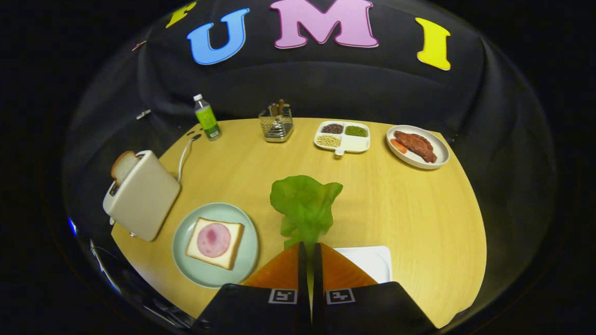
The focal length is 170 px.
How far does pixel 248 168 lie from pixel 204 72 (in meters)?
0.613

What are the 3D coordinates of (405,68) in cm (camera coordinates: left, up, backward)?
(-37.2, 42.7, -41.8)

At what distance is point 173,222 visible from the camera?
329 millimetres

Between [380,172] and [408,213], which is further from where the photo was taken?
[380,172]

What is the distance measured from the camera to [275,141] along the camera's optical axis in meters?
0.535

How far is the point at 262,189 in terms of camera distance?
387 mm

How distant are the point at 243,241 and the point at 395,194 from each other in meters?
0.337

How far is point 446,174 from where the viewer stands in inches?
13.75

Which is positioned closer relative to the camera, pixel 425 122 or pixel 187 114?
pixel 425 122

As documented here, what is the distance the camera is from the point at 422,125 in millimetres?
580

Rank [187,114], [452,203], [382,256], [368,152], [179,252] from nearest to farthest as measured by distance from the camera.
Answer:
[382,256] → [179,252] → [452,203] → [368,152] → [187,114]

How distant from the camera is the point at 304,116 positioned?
27.28 inches

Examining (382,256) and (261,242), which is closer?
(382,256)

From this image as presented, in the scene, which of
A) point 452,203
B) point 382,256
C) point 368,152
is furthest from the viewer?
point 368,152

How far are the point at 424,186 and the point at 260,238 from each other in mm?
402

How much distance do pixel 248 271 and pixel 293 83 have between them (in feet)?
2.223

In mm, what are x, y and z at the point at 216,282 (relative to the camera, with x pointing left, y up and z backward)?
(155, -230, -208)

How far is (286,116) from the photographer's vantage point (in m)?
0.515

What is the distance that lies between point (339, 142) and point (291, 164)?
0.514ft

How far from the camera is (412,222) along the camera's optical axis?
26.9cm

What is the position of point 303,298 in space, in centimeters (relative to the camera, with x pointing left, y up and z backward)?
(-0.1, -7.4, -6.0)

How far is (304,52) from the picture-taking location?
472 mm

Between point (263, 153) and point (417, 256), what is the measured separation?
0.492 meters
